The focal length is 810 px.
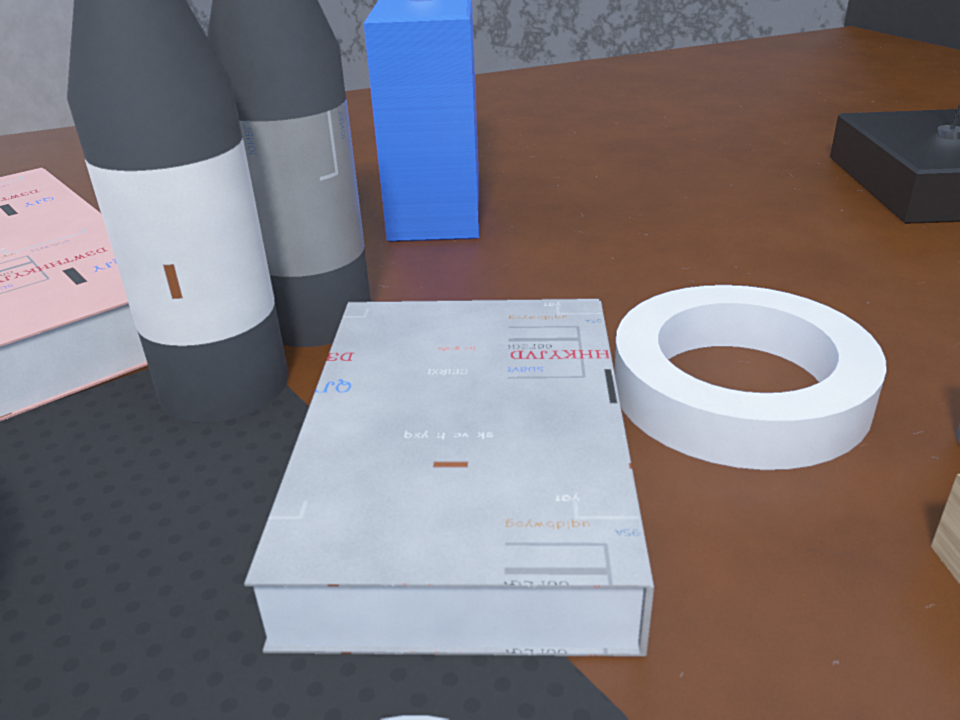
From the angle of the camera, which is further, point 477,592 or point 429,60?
point 429,60

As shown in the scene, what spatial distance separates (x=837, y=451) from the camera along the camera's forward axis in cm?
32.4

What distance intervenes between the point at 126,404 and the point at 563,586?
0.782ft

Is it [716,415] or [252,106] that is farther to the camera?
[252,106]

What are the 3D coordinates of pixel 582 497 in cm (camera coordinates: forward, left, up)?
(26.4, -3.3, -4.5)

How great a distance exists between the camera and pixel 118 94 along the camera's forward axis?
0.285 meters

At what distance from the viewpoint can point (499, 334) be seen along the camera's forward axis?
0.354m

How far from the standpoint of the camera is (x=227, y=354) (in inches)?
13.60

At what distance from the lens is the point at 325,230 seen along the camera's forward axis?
0.385 m

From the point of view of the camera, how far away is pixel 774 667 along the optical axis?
0.244 m

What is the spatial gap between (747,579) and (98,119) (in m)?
0.278

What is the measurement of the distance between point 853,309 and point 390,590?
305mm

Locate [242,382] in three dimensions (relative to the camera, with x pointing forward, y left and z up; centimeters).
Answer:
(35.6, 10.4, -1.0)

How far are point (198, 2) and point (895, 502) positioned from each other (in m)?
3.337

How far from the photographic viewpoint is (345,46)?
2.885 m

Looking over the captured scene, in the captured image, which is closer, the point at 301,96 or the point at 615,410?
the point at 615,410

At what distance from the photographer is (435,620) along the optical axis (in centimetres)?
24.6
